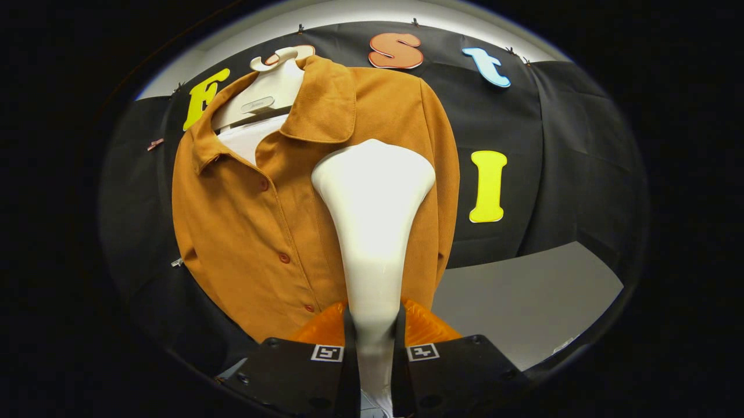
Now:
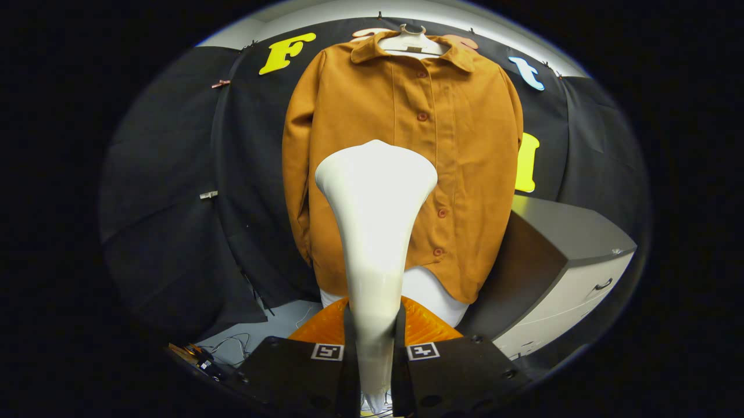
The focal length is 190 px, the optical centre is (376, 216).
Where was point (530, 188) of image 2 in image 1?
[497, 216]
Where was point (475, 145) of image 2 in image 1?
hidden
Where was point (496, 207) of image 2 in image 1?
hidden
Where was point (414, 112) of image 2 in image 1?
[271, 248]
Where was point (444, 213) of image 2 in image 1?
hidden
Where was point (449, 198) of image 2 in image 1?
hidden
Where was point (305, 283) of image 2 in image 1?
hidden
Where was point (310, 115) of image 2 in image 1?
[195, 249]
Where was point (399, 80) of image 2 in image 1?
[240, 202]
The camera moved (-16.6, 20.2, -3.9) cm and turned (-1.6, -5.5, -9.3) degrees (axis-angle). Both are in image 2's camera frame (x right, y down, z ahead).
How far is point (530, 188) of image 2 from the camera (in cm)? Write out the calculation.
Same point in image 1: (497, 216)
Lens distortion: too large to triangulate
Estimated depth ~ 66.1 cm
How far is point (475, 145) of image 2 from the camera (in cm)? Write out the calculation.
Same point in image 1: hidden, so can't triangulate
Estimated depth ~ 25.2 cm
